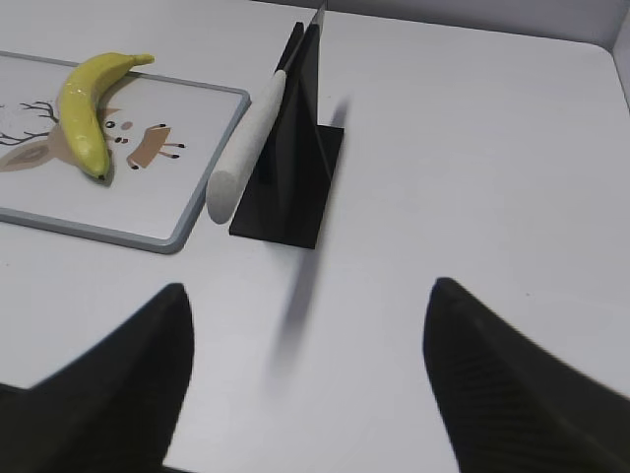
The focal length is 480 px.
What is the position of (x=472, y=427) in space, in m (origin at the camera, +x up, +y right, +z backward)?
(-0.041, 0.030, -0.095)

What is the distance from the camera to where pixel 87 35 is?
1.983ft

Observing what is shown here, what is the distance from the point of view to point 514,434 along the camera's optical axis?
7.6 centimetres

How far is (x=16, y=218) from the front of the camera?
16.69 inches

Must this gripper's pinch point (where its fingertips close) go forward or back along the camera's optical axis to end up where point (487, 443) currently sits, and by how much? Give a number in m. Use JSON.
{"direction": "back", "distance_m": 0.034}

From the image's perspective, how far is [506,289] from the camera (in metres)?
0.394

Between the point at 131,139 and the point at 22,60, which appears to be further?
the point at 22,60

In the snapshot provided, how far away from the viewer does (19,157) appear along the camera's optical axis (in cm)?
46.8

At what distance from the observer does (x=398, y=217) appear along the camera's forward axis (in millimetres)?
439

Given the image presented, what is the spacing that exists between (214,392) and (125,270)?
131 millimetres

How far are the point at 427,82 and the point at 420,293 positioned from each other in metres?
0.282

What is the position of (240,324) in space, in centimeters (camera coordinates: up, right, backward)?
(-8.2, -5.9, -37.1)

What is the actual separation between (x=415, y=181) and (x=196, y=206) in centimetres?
20.8

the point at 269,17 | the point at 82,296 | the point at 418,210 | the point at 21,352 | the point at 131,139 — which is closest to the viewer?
the point at 21,352

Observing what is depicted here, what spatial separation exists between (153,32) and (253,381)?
0.471 meters

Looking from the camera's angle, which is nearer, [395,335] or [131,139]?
[395,335]

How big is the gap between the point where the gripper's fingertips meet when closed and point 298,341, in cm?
25.2

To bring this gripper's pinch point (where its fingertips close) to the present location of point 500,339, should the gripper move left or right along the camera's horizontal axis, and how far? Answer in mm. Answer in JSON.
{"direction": "right", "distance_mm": 35}

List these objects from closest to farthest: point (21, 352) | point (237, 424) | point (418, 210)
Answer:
point (237, 424), point (21, 352), point (418, 210)

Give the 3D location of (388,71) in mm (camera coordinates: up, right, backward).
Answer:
(174, 85, -576)

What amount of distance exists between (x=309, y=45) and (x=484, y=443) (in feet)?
1.171

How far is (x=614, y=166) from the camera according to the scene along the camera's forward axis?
1.582 ft

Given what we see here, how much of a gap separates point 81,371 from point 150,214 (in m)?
0.367

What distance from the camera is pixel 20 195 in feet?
1.442

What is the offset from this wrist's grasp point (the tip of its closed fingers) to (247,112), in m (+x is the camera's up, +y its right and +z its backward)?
(0.093, -0.044, -0.191)

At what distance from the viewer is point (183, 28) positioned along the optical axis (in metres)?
0.621

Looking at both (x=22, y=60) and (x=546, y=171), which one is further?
(x=22, y=60)
